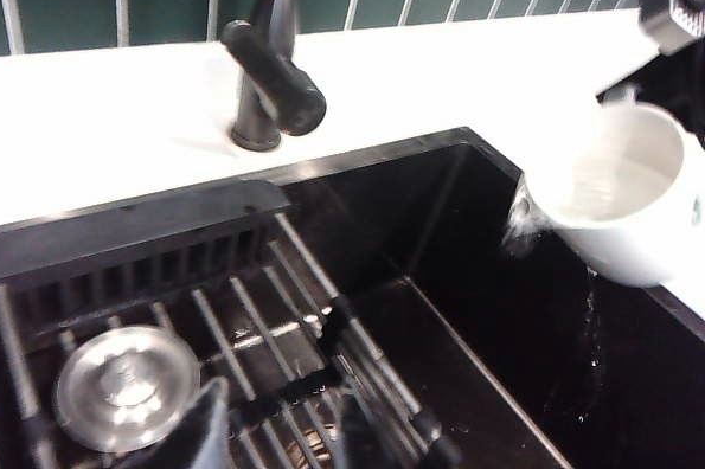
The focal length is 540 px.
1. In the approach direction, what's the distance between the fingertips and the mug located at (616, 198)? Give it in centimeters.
22.1 cm forward.
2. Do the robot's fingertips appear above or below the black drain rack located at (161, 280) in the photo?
The robot's fingertips appear below the black drain rack located at (161, 280) in the photo.
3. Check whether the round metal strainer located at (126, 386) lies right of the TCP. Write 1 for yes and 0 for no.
0
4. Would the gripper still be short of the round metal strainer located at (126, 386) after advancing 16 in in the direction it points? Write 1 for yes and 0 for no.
0
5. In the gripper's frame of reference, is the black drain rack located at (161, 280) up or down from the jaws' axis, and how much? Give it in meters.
The up/down move of the end effector in its own frame that lines it up with the black drain rack located at (161, 280) is 0.177 m down.
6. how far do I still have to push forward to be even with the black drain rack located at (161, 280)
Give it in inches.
9.9 in.
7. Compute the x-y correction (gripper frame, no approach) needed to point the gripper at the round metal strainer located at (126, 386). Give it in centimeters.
The gripper should go 12.5 cm to the left and 19.7 cm down.
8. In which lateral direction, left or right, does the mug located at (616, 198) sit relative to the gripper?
Looks like right.
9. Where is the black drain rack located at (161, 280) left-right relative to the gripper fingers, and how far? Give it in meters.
0.123 m to the left.
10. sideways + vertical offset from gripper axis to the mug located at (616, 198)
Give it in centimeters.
Aligning the claw with the mug located at (616, 198) in the gripper frame takes 17.8 cm to the right and 8.7 cm down.
